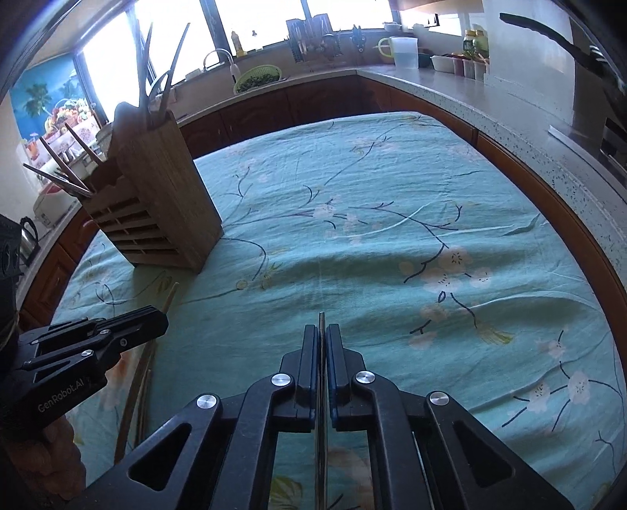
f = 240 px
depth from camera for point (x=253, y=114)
98.1 centimeters or so.
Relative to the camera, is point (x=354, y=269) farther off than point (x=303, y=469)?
Yes
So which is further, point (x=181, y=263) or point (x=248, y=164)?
Point (x=248, y=164) is farther.
